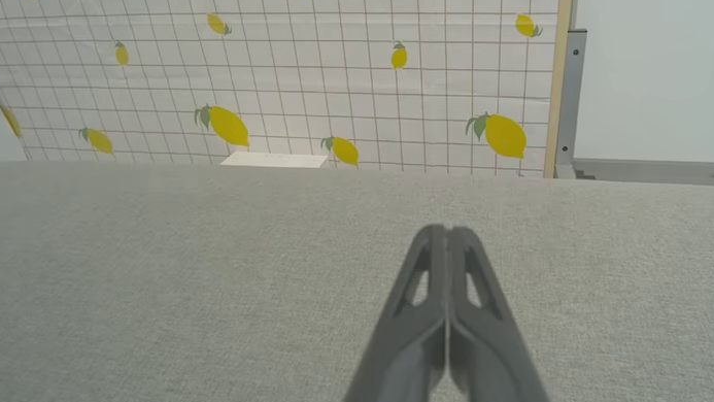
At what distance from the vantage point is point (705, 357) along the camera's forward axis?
0.26 m

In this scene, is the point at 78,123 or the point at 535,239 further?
the point at 78,123

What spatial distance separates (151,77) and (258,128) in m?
0.24

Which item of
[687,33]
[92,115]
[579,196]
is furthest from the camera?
[92,115]

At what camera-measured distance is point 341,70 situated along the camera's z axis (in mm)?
991

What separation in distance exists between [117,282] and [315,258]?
14.0 cm

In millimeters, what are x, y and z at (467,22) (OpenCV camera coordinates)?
(196, -314, 874)

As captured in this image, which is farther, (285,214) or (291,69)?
(291,69)

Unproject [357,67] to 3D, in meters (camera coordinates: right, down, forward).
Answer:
(0.005, -0.254, 0.977)

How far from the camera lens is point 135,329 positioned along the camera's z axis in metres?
0.35

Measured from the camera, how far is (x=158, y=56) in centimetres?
109.3

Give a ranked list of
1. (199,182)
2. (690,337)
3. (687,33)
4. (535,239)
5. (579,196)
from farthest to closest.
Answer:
(687,33), (199,182), (579,196), (535,239), (690,337)

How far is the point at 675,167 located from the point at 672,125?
0.10 metres

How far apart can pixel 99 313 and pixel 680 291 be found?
1.267 ft

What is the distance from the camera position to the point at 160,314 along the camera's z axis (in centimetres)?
35.3

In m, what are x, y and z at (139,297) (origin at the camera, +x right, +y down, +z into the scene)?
(-0.146, 0.066, 0.373)

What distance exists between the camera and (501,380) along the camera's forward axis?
7.1 centimetres

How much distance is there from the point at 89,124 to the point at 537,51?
998mm

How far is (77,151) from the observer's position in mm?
1291

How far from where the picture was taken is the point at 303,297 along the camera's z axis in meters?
0.35

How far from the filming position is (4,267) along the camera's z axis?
0.43 m

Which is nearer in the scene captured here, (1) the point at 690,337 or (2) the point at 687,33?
(1) the point at 690,337

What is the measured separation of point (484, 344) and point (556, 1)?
34.57 inches
